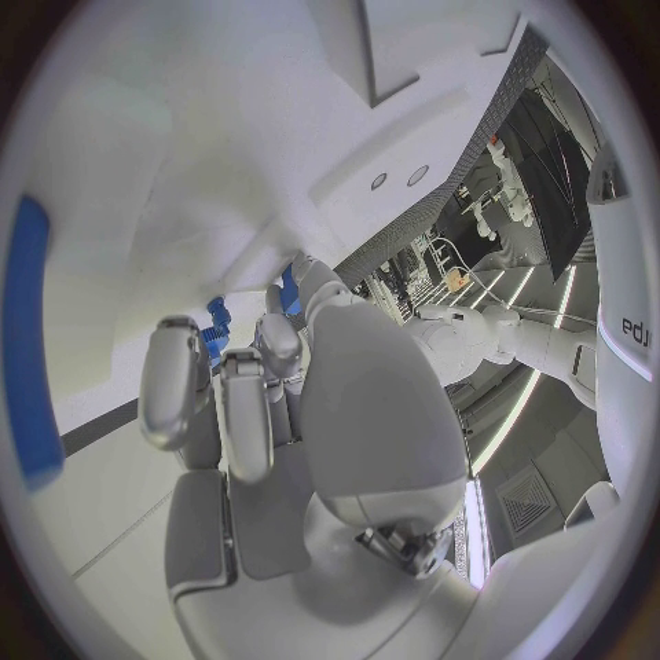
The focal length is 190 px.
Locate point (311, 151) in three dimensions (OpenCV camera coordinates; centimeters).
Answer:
(-0.5, -6.4, 6.8)

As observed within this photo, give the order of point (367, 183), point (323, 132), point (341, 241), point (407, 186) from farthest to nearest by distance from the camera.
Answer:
point (341, 241)
point (407, 186)
point (367, 183)
point (323, 132)

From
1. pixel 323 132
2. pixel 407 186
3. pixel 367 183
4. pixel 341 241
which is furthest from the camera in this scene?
pixel 341 241

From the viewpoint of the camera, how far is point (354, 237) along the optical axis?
18.2cm

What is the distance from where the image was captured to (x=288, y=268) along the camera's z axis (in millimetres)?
141

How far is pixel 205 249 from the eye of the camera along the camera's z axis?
78 millimetres

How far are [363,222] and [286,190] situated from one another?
0.10 m

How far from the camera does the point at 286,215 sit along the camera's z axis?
0.10 metres

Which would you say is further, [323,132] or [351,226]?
[351,226]

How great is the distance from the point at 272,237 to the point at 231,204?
41mm

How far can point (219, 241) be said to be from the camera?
80 millimetres

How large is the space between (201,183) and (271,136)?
29mm

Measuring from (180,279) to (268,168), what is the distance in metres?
0.06

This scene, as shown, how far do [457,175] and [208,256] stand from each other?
1.138ft

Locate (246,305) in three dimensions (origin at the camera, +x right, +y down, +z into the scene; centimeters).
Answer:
(-7.5, -2.0, 17.3)

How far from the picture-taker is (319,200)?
9.5 cm

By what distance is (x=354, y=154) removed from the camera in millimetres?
82

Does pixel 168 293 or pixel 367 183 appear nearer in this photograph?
pixel 168 293

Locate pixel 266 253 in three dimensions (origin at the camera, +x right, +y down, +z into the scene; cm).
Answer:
(-3.9, -4.2, 11.9)

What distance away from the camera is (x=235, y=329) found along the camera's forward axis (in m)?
0.21

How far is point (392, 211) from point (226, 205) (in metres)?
0.17

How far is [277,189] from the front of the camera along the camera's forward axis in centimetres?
7.7

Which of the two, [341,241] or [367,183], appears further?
[341,241]
